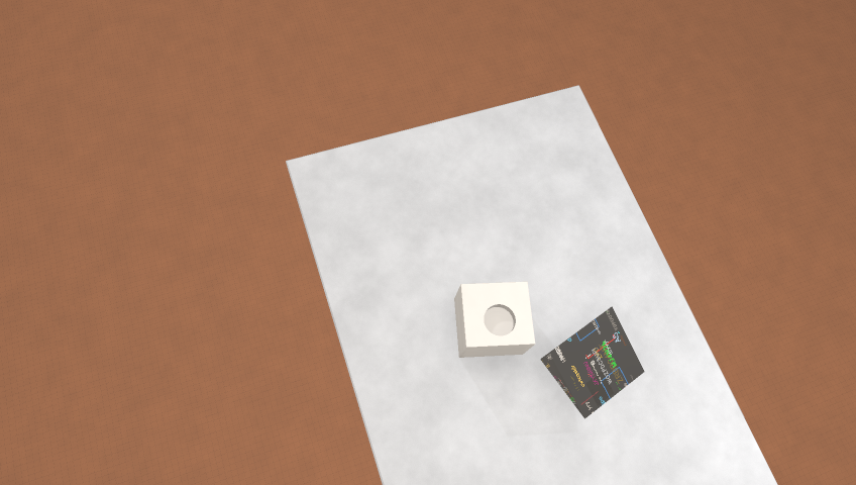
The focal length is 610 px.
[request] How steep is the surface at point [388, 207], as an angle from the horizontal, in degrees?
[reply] 0 degrees
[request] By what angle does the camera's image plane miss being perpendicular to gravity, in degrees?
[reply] 21 degrees
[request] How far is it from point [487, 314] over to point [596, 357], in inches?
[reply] 7in
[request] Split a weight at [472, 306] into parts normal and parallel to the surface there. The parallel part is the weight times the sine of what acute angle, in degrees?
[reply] 0 degrees
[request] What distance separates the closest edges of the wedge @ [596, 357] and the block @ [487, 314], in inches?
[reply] 1in
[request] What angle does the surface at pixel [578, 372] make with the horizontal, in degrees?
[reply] 27 degrees
